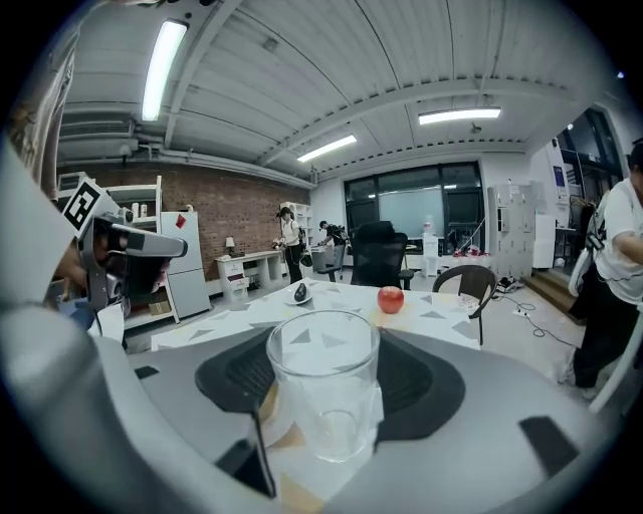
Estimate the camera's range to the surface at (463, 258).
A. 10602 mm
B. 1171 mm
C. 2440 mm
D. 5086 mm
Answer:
C
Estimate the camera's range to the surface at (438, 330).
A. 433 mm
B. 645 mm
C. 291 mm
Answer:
C
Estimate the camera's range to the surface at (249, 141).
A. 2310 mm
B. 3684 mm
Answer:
A
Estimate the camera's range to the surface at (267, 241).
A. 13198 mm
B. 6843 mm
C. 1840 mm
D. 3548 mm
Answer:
D
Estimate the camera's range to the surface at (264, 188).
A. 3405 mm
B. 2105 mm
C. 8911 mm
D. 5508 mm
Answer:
A
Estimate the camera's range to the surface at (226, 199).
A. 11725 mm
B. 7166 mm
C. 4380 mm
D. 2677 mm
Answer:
D
